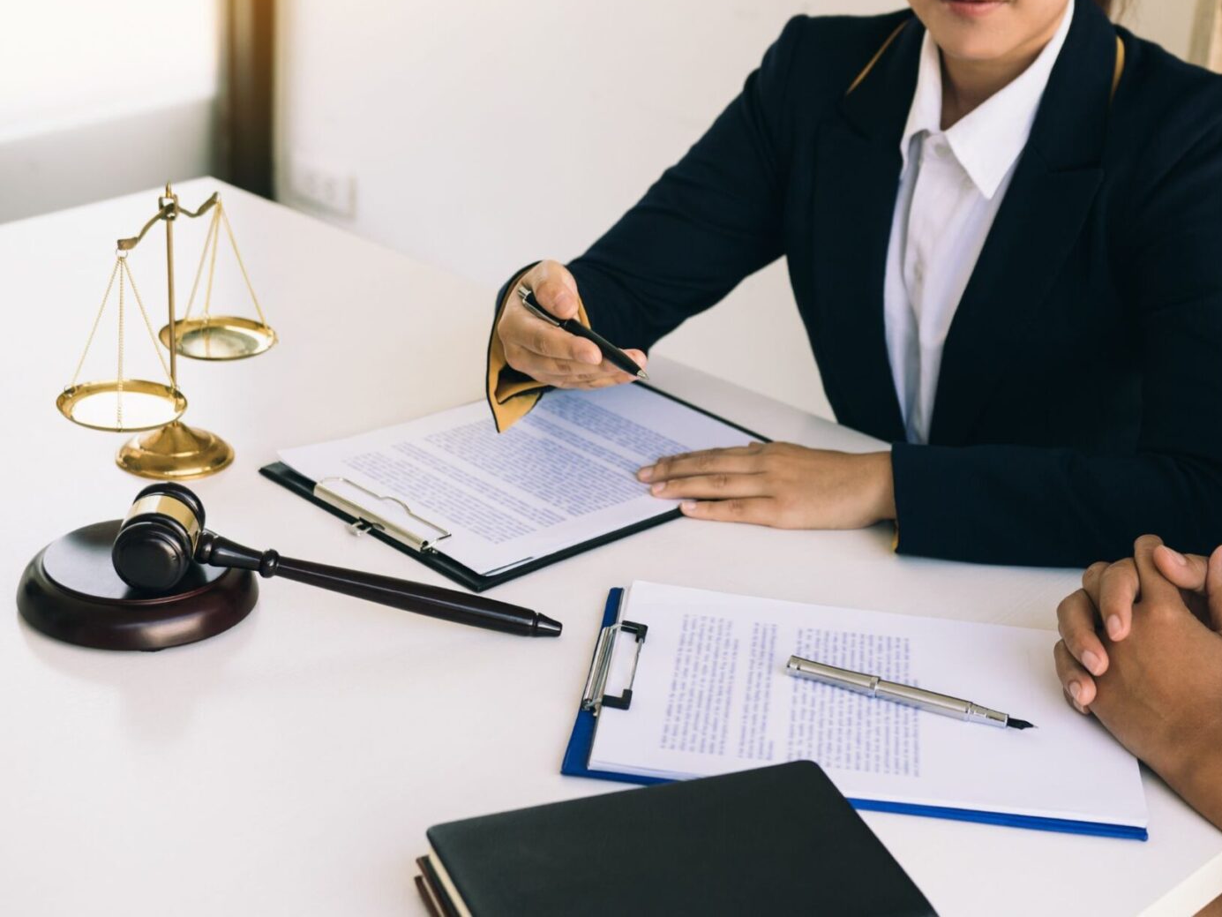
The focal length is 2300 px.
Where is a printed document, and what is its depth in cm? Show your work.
Position in the image: (844, 730)
Edge pixels: (616, 660), (1134, 760)
Span in pixels = sqrt((1134 - 616)^2 + (760 - 660)^2) = 528 px
True span ≈ 27.2 cm
Distance = focal length * true span / span in pixels = 2300 * 27.2 / 528 = 118.5 cm
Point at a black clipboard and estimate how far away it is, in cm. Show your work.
Position in the image: (460, 568)
Edge pixels: (266, 477), (767, 439)
Span in pixels = sqrt((767 - 266)^2 + (477 - 439)^2) = 502 px
True span ≈ 28.7 cm
Distance = focal length * true span / span in pixels = 2300 * 28.7 / 502 = 131.5 cm
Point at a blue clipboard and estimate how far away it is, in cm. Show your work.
Position in the image: (898, 808)
Edge pixels: (582, 704), (1144, 838)
Span in pixels = sqrt((1144 - 582)^2 + (838 - 704)^2) = 578 px
True span ≈ 28.7 cm
Distance = focal length * true span / span in pixels = 2300 * 28.7 / 578 = 114.2 cm
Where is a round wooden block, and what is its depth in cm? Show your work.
Position in the image: (120, 607)
Edge pixels: (19, 587), (250, 610)
Span in pixels = sqrt((250 - 19)^2 + (610 - 587)^2) = 232 px
True span ≈ 12.2 cm
Distance = focal length * true span / span in pixels = 2300 * 12.2 / 232 = 120.9 cm
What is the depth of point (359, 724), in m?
1.162
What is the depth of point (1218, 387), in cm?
142.3
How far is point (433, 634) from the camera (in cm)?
124.4
